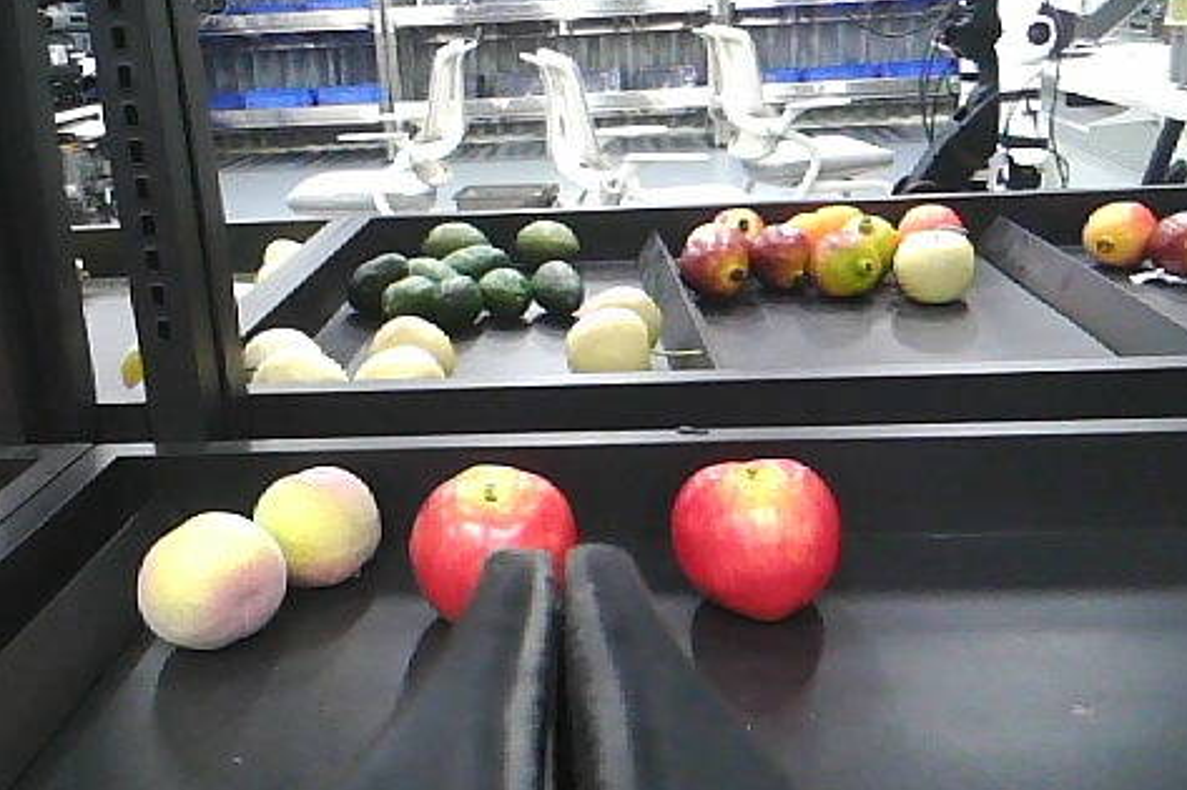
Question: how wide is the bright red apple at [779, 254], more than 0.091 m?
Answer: no

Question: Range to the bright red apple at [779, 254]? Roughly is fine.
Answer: Roughly 1.4 m from the viewpoint.

